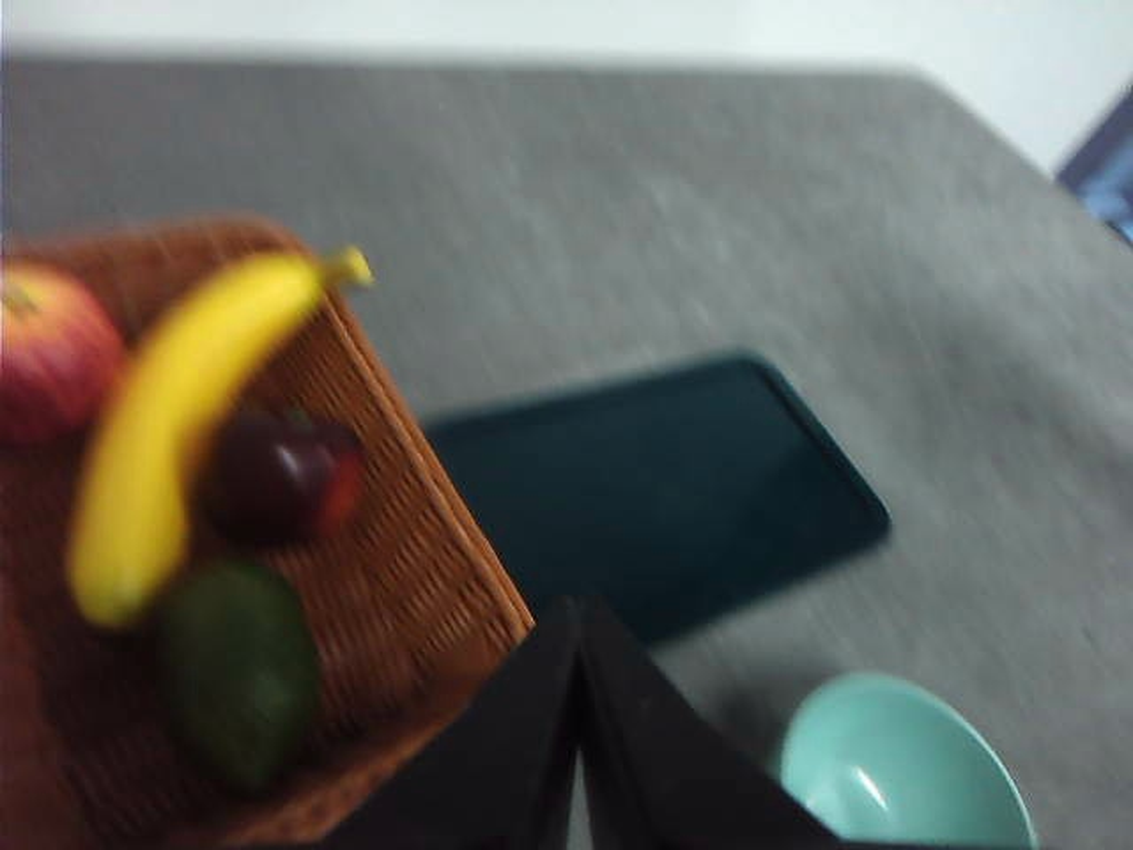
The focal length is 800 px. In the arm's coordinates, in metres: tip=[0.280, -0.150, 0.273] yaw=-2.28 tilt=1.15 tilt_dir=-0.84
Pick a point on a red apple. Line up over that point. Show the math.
Red apple: pixel (61, 344)
Going straight down, the gripper lands: below the image
Error right in the image: about -0.175 m
Error up in the image: about 0.191 m
Image right, in the arm's axes = (cos(yaw), sin(yaw)) = (cos(-2.28), sin(-2.28)) = (-0.651, -0.759)
Image up, in the arm's axes = (-sin(yaw), cos(yaw)) = (0.759, -0.651)
Move = error right * image right + error up * image up = -0.175 * (-0.651, -0.759) + 0.191 * (0.759, -0.651) = (0.259, 0.008) m
Target = tip + move = (0.280, -0.150) + (0.259, 0.008) = (0.539, -0.142) m
Distance to move = sqrt(0.259^2 + 0.008^2) = 0.259 m
Lined up already (within 0.02 m)? 0.259 >= 0.02, so no
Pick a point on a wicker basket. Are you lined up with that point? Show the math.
Wicker basket: pixel (415, 610)
Going straight down, the gripper lands: below the image
Error right in the image: about -0.017 m
Error up in the image: about 0.127 m
Image right, in the arm's axes = (cos(yaw), sin(yaw)) = (cos(-2.28), sin(-2.28)) = (-0.651, -0.759)
Image up, in the arm's axes = (-sin(yaw), cos(yaw)) = (0.759, -0.651)
Move = error right * image right + error up * image up = -0.017 * (-0.651, -0.759) + 0.127 * (0.759, -0.651) = (0.107, -0.070) m
Target = tip + move = (0.280, -0.150) + (0.107, -0.070) = (0.387, -0.220) m
Distance to move = sqrt(0.107^2 + (-0.070)^2) = 0.128 m
Lined up (within 0.02 m)? 0.128 >= 0.02, so no
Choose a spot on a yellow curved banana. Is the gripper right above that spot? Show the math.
Yellow curved banana: pixel (190, 370)
Going straight down, the gripper lands: below the image
Error right in the image: about -0.132 m
Error up in the image: about 0.204 m
Image right, in the arm's axes = (cos(yaw), sin(yaw)) = (cos(-2.28), sin(-2.28)) = (-0.651, -0.759)
Image up, in the arm's axes = (-sin(yaw), cos(yaw)) = (0.759, -0.651)
Move = error right * image right + error up * image up = -0.132 * (-0.651, -0.759) + 0.204 * (0.759, -0.651) = (0.241, -0.033) m
Target = tip + move = (0.280, -0.150) + (0.241, -0.033) = (0.521, -0.183) m
Distance to move = sqrt(0.241^2 + (-0.033)^2) = 0.243 m
Lined up (within 0.02 m)? 0.243 >= 0.02, so no
